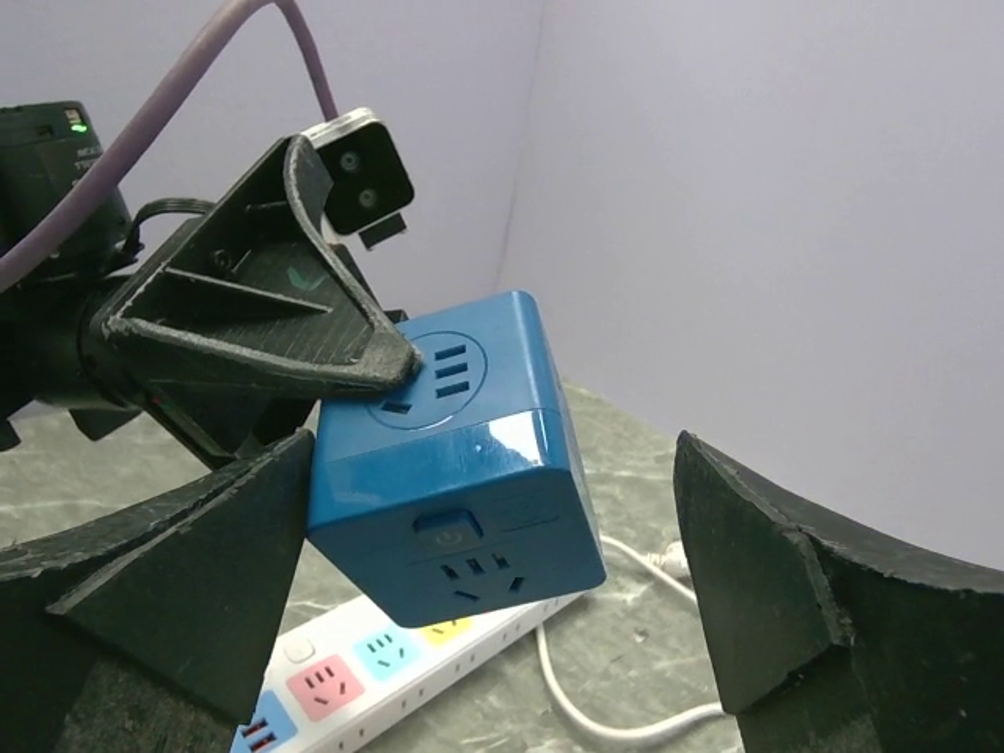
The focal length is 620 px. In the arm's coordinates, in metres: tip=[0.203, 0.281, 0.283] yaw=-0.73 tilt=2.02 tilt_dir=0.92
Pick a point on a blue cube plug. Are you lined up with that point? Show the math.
Blue cube plug: pixel (451, 509)
Spot straight below the gripper: (491, 449)
Gap right in the image ≈ -0.007 m
Gap up in the image ≈ -0.021 m
Image right, in the arm's axes = (cos(yaw), sin(yaw)) = (cos(-0.73), sin(-0.73)) = (0.745, -0.667)
Image up, in the arm's axes = (-sin(yaw), cos(yaw)) = (0.667, 0.745)
Move = gap right × image right + gap up × image up = -0.007 × (0.745, -0.667) + (-0.021) × (0.667, 0.745) = (-0.019, -0.011) m
New position = tip + move = (0.203, 0.281) + (-0.019, -0.011) = (0.184, 0.270) m
Length of the move = √((-0.019)² + (-0.011)²) = 0.022 m
Lined up (within 0.02 m)? 0.022 ≥ 0.02, so no
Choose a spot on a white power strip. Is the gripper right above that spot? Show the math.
White power strip: pixel (350, 673)
Spot straight below the gripper: (491, 449)
Gap right in the image ≈ -0.056 m
Gap up in the image ≈ 0.131 m (measured in the arm's xy plane; from this camera angle, the point appears below the landing spot)
Image right, in the arm's axes = (cos(yaw), sin(yaw)) = (cos(-0.73), sin(-0.73)) = (0.745, -0.667)
Image up, in the arm's axes = (-sin(yaw), cos(yaw)) = (0.667, 0.745)
Move = gap right × image right + gap up × image up = -0.056 × (0.745, -0.667) + 0.131 × (0.667, 0.745) = (0.046, 0.135) m
New position = tip + move = (0.203, 0.281) + (0.046, 0.135) = (0.249, 0.416) m
Length of the move = √(0.046² + 0.135²) = 0.143 m
Lined up (within 0.02 m)? 0.143 ≥ 0.02, so no
